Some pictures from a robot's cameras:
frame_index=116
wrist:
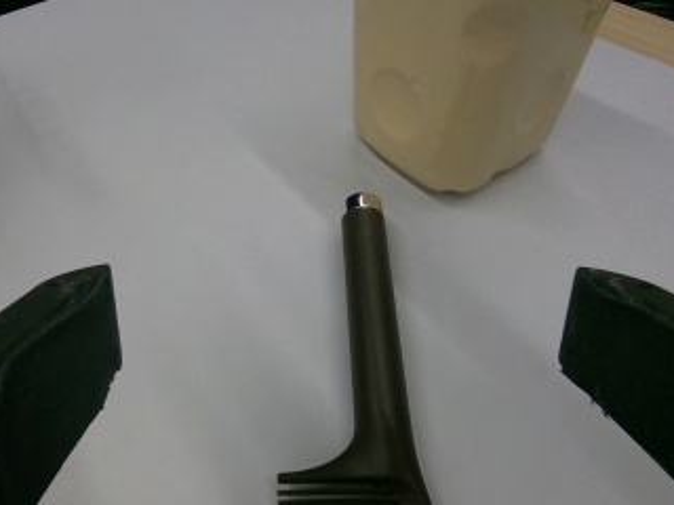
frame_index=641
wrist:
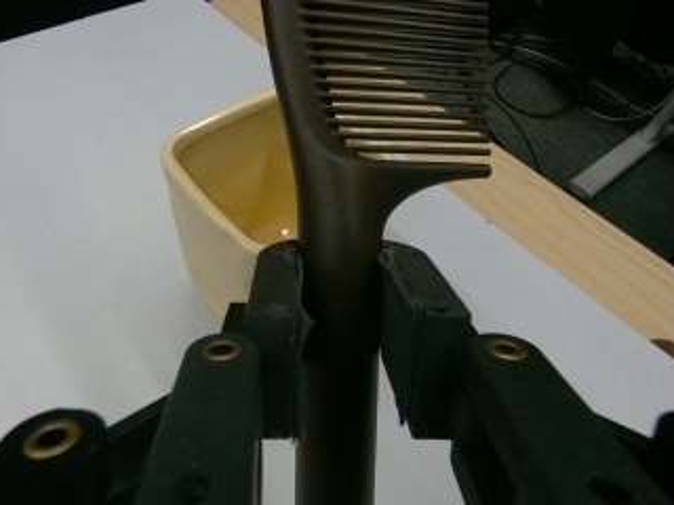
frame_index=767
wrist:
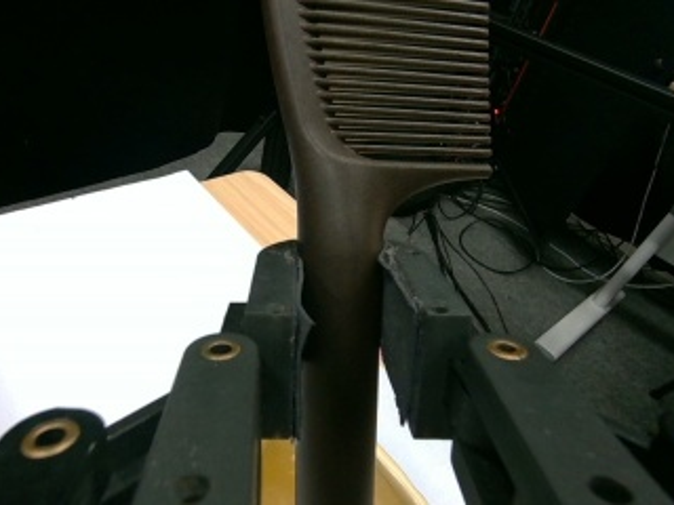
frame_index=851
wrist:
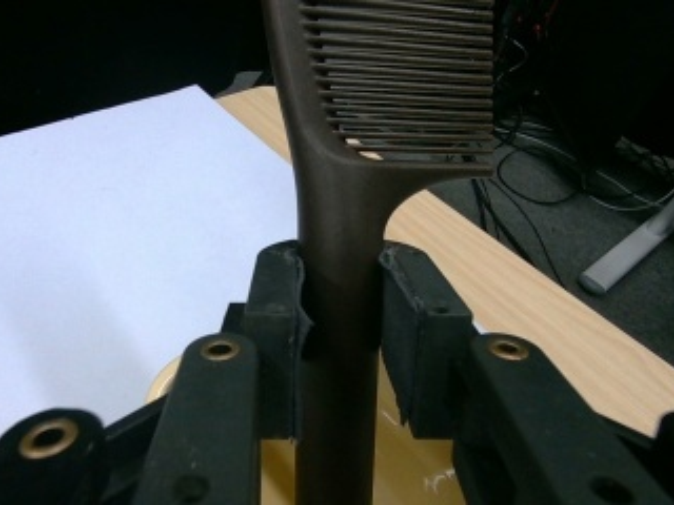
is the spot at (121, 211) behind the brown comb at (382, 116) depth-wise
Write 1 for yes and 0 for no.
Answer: 1
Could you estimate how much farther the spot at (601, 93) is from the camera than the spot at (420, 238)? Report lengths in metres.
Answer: 1.013m
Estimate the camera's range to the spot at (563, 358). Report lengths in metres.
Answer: 0.302m
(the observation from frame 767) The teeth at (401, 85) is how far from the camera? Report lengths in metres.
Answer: 0.095m
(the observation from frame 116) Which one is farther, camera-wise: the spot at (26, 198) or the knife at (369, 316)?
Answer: the spot at (26, 198)
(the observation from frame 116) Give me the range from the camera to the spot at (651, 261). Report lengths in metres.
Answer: 0.202m
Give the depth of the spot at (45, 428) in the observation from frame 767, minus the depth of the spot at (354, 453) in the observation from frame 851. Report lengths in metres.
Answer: -0.043m
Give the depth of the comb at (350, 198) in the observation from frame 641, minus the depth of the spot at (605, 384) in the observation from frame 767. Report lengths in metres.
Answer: -1.198m
